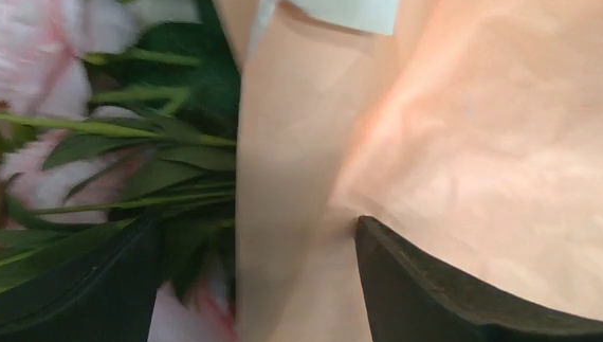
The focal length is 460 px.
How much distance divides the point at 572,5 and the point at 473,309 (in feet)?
0.469

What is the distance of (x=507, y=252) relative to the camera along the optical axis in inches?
6.47

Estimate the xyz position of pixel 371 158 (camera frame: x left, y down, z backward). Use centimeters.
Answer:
(-2.2, -0.4, -15.0)

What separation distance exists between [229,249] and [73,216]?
49 millimetres

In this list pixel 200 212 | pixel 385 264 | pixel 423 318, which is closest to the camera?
pixel 423 318

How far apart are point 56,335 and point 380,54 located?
0.101 metres

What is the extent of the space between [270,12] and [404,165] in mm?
68

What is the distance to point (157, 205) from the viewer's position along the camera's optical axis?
0.139 m

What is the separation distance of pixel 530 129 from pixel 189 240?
4.88 inches

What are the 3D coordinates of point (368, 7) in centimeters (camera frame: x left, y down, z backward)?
(-1.7, -4.2, -11.7)

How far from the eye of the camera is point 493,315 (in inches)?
2.92

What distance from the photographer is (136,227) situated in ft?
0.412

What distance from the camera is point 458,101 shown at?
0.519ft

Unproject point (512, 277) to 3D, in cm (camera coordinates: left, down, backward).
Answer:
(-7.3, 3.7, -16.4)

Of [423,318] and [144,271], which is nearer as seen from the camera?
[423,318]

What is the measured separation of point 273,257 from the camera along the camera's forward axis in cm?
13.9

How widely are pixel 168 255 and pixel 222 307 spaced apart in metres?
0.025

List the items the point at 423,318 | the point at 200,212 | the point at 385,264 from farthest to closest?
the point at 200,212 → the point at 385,264 → the point at 423,318

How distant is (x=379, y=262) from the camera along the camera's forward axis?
0.398 ft

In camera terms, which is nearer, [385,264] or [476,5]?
[385,264]

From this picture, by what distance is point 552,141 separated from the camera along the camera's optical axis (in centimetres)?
16.8

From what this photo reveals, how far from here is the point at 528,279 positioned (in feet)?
0.544
